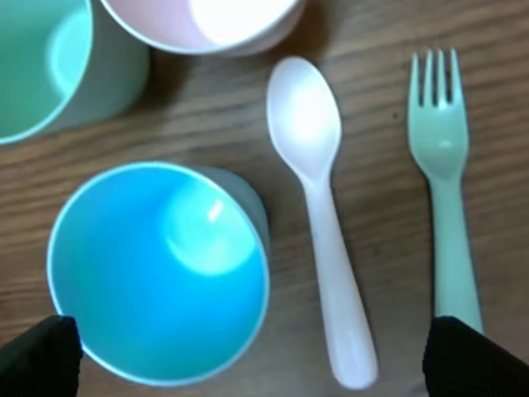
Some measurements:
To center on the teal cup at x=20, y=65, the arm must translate left.
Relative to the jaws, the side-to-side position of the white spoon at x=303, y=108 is 1.0 inches right.
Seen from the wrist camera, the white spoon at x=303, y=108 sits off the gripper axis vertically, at 0.2 inches up.
